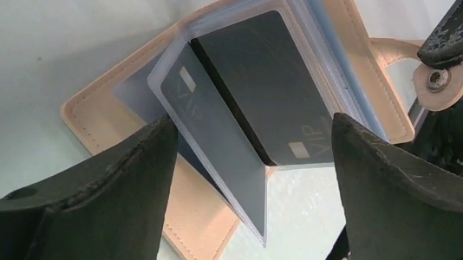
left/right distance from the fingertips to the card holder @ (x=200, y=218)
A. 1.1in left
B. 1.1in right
A.
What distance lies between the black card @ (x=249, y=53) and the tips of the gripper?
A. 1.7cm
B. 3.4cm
B.
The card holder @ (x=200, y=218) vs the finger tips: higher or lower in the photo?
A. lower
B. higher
A.
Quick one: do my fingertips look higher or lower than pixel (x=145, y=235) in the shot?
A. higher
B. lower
A.
